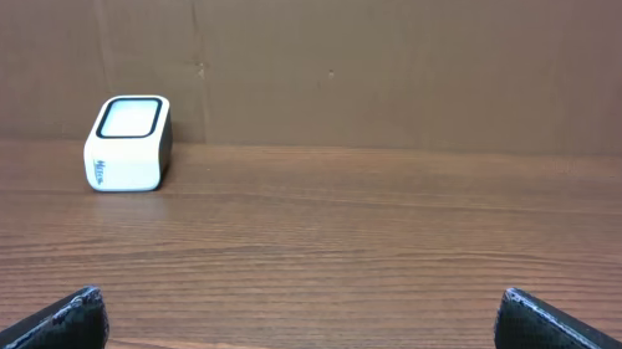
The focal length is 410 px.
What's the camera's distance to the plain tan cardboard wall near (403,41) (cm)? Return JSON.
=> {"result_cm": 56.7}
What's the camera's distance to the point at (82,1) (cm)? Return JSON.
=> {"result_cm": 55.0}
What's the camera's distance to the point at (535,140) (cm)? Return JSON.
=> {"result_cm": 63.1}
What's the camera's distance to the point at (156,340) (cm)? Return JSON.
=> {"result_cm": 30.5}
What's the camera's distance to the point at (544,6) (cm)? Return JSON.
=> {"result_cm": 54.1}
